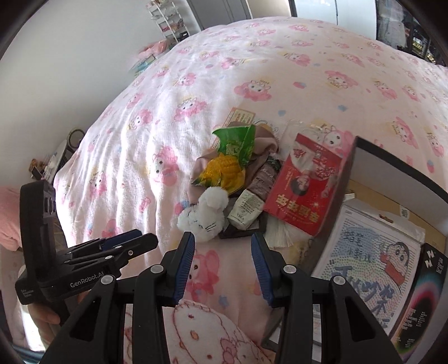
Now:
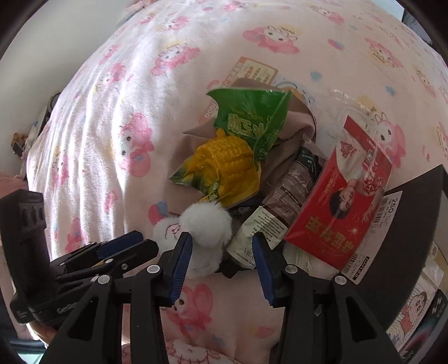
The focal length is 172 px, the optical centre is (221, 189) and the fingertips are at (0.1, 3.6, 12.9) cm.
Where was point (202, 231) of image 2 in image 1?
[209, 198]
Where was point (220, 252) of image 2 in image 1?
[222, 216]
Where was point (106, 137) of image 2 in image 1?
[141, 161]
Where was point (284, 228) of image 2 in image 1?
[262, 202]
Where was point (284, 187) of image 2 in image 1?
[258, 177]
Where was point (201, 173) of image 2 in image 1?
[210, 178]
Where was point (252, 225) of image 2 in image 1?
[241, 200]
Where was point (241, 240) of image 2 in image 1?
[235, 209]
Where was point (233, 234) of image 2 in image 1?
[230, 204]
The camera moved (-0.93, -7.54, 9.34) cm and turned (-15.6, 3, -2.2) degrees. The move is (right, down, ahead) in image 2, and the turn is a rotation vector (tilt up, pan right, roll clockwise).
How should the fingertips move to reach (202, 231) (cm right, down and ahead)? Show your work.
Match in image 1: (209, 198)
Lens distortion: small
With the camera's turn undone = (209, 198) rotated by (15.6, -3, 2.2) degrees = (200, 150)
Disparity in y = 150 - 231 = -81 px
Pixels from centre = 150 - 189 = -39 px
Depth = (focal length * move down - pixels from centre * move ahead) / disparity = (172 * (-7.54) - (-39) * 9.34) / (-81) = (-1296.88 - (-364.26)) / (-81) = -932.62 / (-81) = 11.5 cm
Right of the camera = (x - centre x) * depth / focal length = (202 - 221) * 11.5 / 172 = -1.3 cm
Down from the camera = (y - centre y) * depth / focal length = (231 - 189) * 11.5 / 172 = 2.8 cm
From the fingertips = (right, down, depth) - fingertips = (-1.3, 2.8, 11.5) - (0.1, 3.6, 12.9) = (-1.4, -0.8, -1.4) cm
If I closed now, would that point be between the fingertips? maybe
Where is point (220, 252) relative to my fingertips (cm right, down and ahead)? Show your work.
Match in image 1: (222, 216)
Lens distortion: small
With the camera's turn undone = (222, 216) rotated by (15.6, -3, 2.2) degrees = (213, 169)
Disparity in y = 169 - 252 = -83 px
Pixels from centre = 169 - 189 = -20 px
Depth = (focal length * move down - pixels from centre * move ahead) / disparity = (172 * (-7.54) - (-20) * 9.34) / (-83) = (-1296.88 - (-186.8)) / (-83) = -1110.08 / (-83) = 13.4 cm
Right of the camera ≈ -0.1 cm
Down from the camera ≈ 5.1 cm
From the fingertips = (right, down, depth) - fingertips = (-0.1, 5.1, 13.4) - (0.1, 3.6, 12.9) = (-0.2, 1.5, 0.5) cm
If I closed now, would that point be between the fingertips? maybe
